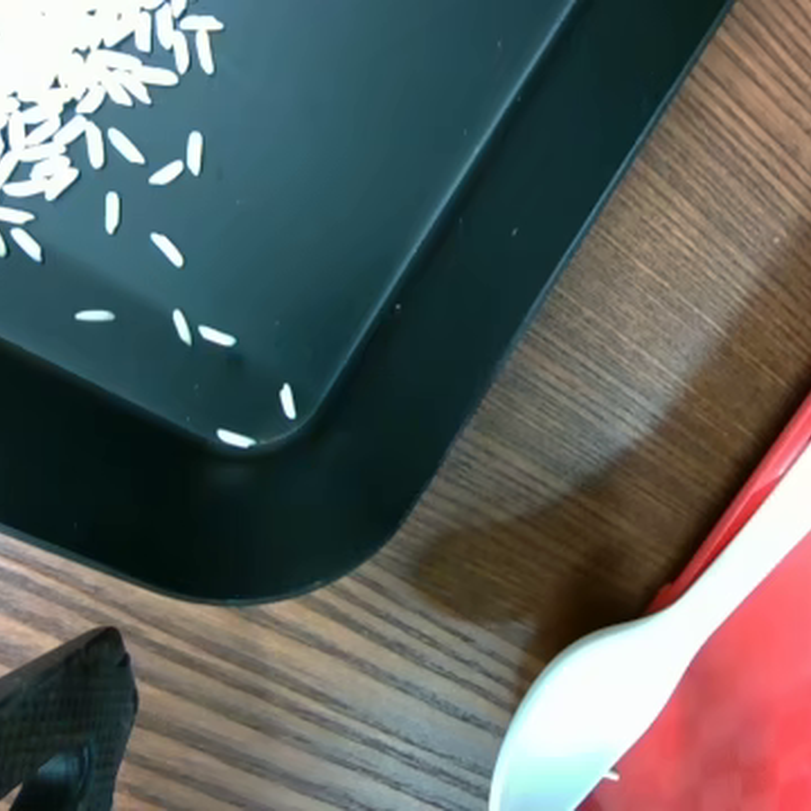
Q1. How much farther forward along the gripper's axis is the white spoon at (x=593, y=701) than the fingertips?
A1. About 1.4 inches.

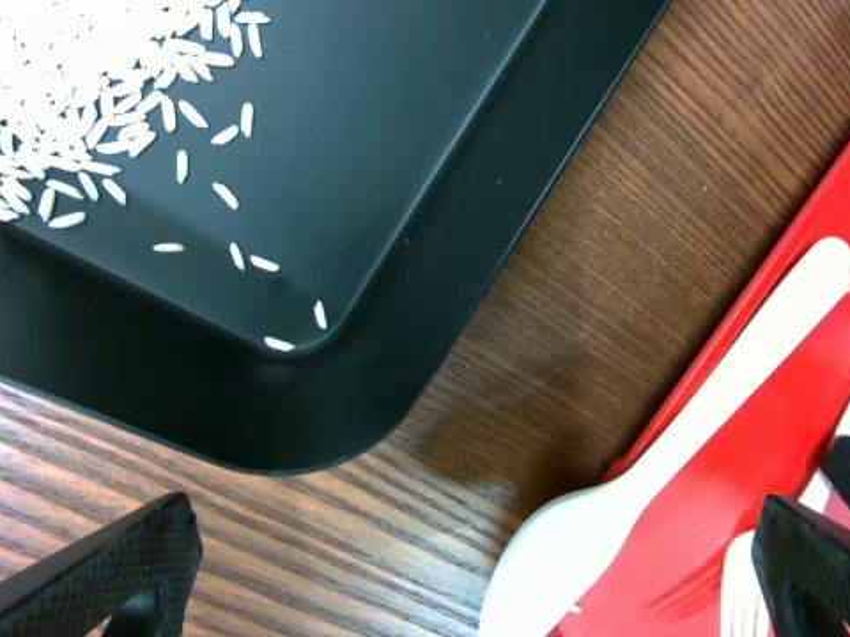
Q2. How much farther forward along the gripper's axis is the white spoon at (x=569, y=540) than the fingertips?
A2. About 1.5 inches.

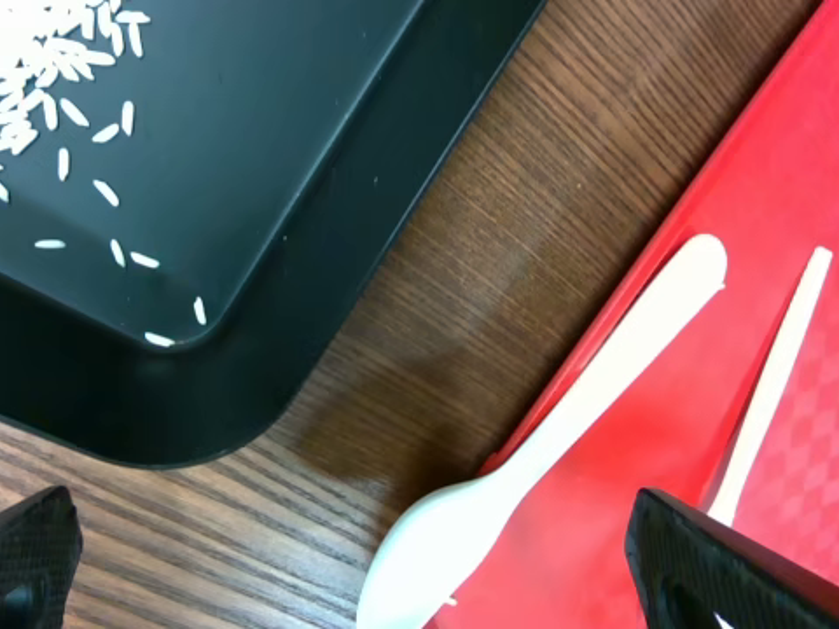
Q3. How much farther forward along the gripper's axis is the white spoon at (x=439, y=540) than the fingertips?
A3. About 1.4 inches.

